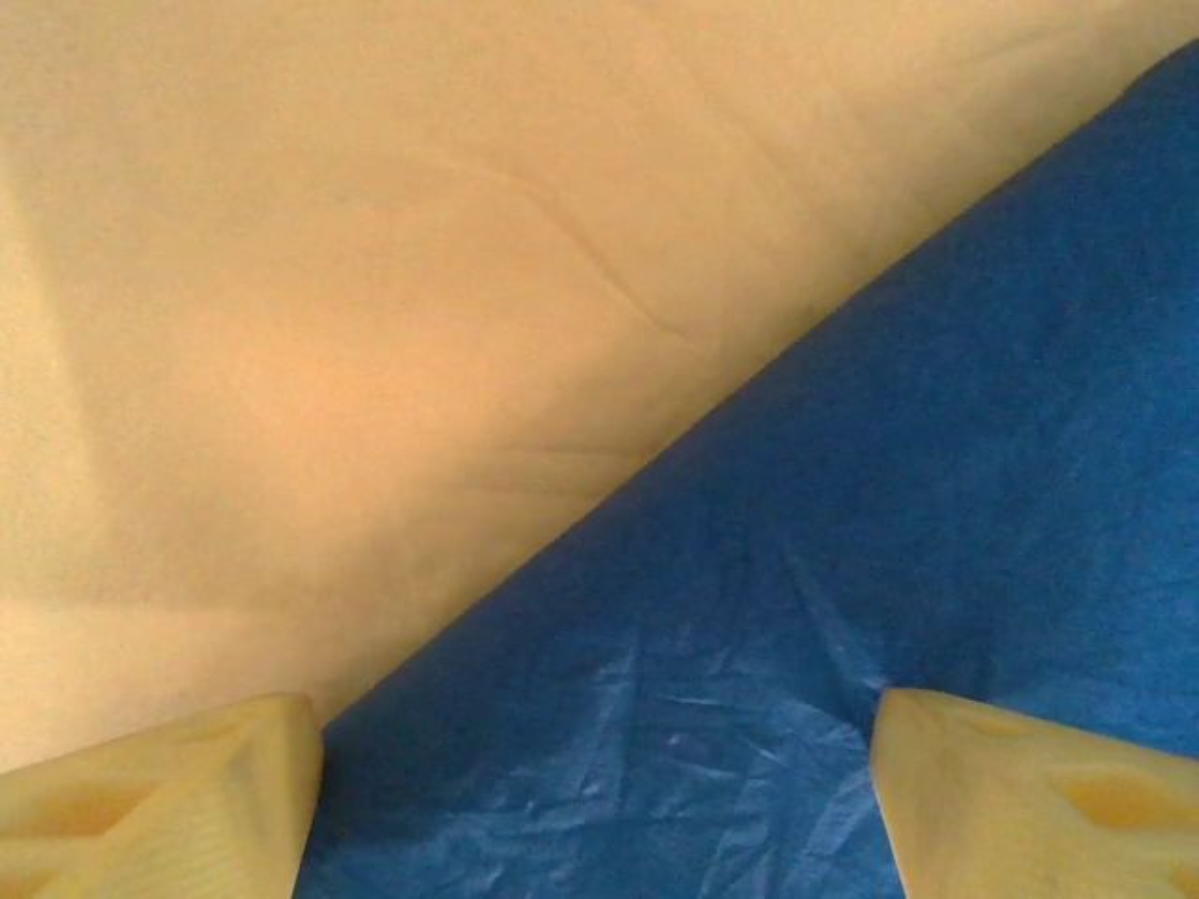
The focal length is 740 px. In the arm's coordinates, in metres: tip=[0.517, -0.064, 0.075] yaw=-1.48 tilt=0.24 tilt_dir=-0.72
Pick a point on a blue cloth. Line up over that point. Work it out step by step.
Blue cloth: pixel (947, 497)
Going straight down, the gripper lands at: (595, 730)
Offset right in the image ≈ 0.044 m
Offset up in the image ≈ 0.029 m
Image right, in the arm's axes = (cos(yaw), sin(yaw)) = (cos(-1.48), sin(-1.48)) = (0.091, -0.996)
Image up, in the arm's axes = (-sin(yaw), cos(yaw)) = (0.996, 0.091)
Move = offset right · image right + offset up · image up = 0.044 · (0.091, -0.996) + 0.029 · (0.996, 0.091) = (0.033, -0.041) m
New position = tip + move = (0.517, -0.064) + (0.033, -0.041) = (0.550, -0.105) m
Length of the move = √(0.033² + (-0.041)²) = 0.053 m
Lined up before moving (within 0.02 m)? 0.053 ≥ 0.02, so no
